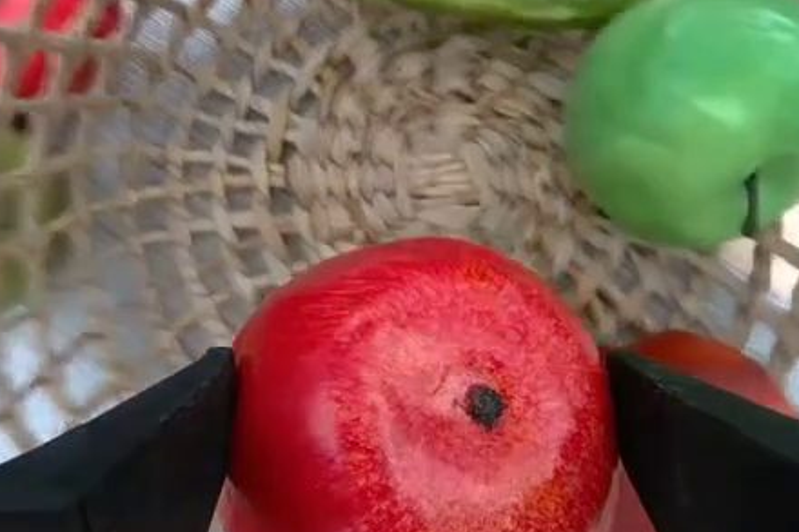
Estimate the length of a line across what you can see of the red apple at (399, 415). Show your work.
Actual size ~ 6.3 cm
Opposite edges: (236, 415), (612, 415)
Size in pixels = 612 - 236 = 376 px
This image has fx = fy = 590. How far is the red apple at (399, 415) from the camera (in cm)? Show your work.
Depth = focal length * actual size / size in pixels = 590 * 6.3 / 376 = 9.9 cm
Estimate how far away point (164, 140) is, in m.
0.249
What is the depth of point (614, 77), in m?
0.184
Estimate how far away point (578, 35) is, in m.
0.236
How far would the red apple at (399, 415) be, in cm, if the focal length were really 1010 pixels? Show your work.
Depth = focal length * actual size / size in pixels = 1010 * 6.3 / 376 = 16.9 cm
